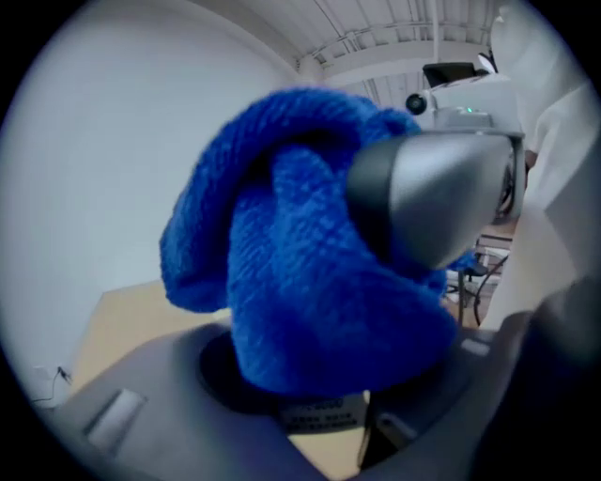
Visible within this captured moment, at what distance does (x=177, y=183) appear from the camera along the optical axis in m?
0.564

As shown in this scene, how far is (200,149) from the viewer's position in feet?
2.020
